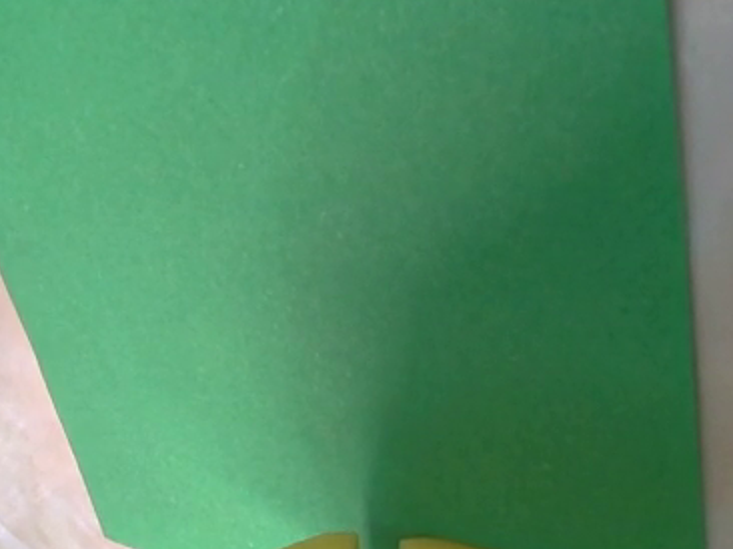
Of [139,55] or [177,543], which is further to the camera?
[177,543]

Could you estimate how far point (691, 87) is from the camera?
0.177 ft

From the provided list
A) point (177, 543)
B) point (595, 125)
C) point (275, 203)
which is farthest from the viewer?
point (177, 543)

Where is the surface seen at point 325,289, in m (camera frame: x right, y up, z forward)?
(-0.004, -0.002, 0.081)

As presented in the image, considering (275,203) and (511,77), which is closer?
(511,77)

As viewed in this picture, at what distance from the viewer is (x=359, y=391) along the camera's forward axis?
8.4 cm

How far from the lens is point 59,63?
0.310 ft

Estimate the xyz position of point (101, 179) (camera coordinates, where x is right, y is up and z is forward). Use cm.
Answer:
(-3.3, 1.2, 9.7)

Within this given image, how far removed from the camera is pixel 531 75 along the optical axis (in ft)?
0.196

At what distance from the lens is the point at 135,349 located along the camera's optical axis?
10.8cm

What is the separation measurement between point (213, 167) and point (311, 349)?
0.073ft

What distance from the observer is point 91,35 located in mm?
89

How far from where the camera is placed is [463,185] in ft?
0.219

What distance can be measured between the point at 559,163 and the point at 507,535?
40mm

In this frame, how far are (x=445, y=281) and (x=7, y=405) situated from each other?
0.103m

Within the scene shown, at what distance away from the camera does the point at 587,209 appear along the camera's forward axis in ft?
0.200

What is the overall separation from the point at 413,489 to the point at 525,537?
1.3 cm

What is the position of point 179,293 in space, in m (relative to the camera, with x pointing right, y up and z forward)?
(-0.023, -0.002, 0.097)

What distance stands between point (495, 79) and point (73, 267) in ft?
0.231

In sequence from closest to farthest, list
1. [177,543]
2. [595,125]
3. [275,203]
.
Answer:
[595,125] → [275,203] → [177,543]

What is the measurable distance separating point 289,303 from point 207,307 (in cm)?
1.4

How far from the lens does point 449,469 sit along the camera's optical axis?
3.16 inches

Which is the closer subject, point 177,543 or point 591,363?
point 591,363
